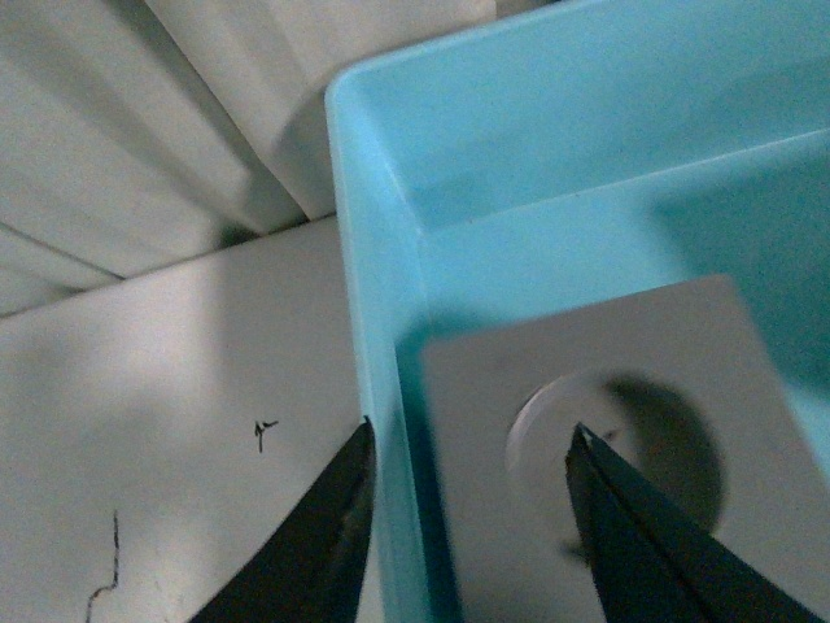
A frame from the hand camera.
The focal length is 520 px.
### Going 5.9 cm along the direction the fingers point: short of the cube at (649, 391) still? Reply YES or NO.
NO

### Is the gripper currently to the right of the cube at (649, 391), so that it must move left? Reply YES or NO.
NO

